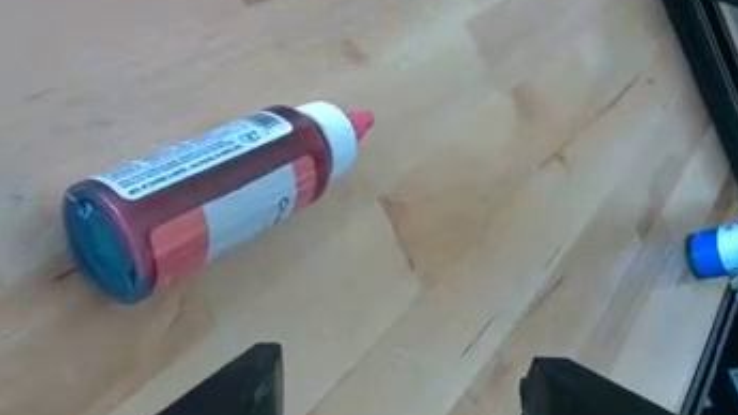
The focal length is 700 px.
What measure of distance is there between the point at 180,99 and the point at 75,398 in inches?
3.95

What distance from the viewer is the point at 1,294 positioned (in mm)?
172

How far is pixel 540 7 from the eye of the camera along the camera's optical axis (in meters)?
0.430

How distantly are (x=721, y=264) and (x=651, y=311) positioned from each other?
83 mm

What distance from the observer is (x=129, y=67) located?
8.52 inches

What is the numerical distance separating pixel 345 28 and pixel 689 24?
41.2 cm

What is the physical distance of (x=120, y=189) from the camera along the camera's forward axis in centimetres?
17.1

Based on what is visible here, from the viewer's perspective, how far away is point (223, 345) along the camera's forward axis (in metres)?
0.215

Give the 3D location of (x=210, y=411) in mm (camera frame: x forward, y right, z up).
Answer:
(77, -18, -23)

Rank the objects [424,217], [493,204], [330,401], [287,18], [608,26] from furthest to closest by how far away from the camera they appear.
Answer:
[608,26]
[493,204]
[424,217]
[287,18]
[330,401]

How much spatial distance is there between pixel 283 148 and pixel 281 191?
0.52 inches

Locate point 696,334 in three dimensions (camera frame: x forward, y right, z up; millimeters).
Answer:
(488, 230, -90)

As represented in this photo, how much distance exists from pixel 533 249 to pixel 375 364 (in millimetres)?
136

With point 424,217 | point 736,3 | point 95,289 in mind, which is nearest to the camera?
point 95,289

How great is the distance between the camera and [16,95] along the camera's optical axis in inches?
7.42

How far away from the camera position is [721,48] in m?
0.613

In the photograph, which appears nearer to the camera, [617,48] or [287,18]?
[287,18]

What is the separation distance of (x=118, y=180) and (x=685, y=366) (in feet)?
1.367

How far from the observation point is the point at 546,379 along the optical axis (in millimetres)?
95

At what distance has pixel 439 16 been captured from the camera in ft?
1.145

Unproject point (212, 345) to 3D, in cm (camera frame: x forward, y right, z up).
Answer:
(21.2, -4.9, -4.3)

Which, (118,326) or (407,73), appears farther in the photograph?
(407,73)

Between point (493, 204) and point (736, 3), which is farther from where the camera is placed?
point (736, 3)
